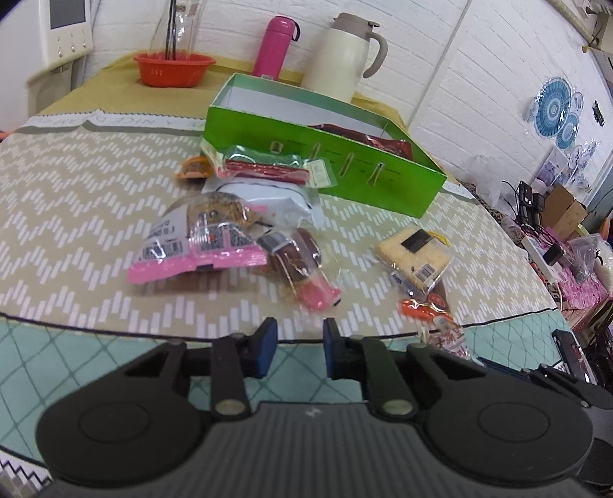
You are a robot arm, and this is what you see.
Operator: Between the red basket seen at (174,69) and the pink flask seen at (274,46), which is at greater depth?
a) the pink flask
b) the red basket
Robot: a) the pink flask
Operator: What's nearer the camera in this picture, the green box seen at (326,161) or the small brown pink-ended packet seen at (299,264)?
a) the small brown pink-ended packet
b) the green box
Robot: a) the small brown pink-ended packet
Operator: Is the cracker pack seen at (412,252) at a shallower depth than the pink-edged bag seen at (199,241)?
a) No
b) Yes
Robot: a) No
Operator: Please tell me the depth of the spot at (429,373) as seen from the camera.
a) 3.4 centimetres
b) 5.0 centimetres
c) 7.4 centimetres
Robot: c) 7.4 centimetres
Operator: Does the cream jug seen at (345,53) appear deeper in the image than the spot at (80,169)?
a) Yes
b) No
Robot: a) Yes
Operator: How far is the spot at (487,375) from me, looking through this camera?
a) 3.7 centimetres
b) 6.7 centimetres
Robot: b) 6.7 centimetres
